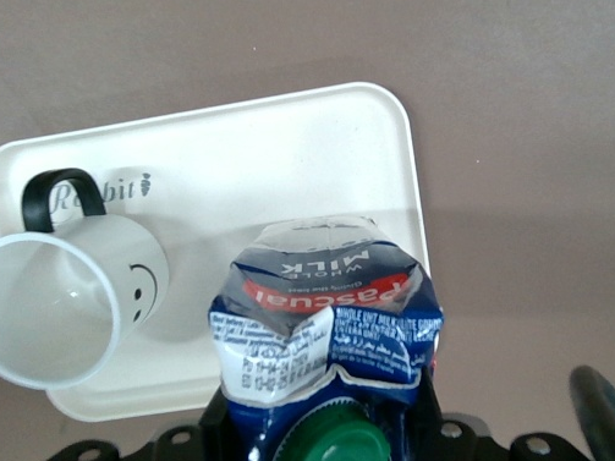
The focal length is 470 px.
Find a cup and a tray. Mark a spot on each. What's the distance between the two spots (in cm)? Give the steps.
Cup: at (55, 296), depth ≈ 33.4 cm
Tray: at (207, 176), depth ≈ 33.8 cm
Gap across the image ≈ 13.7 cm
Depth gap = 33.8 - 33.4 = 0.4 cm
Distance = sqrt(gap across the image^2 + depth gap^2) = sqrt(13.7^2 + 0.4^2) = 13.7 cm
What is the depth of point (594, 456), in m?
0.093
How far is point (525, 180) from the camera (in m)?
0.342
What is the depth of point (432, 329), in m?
0.136
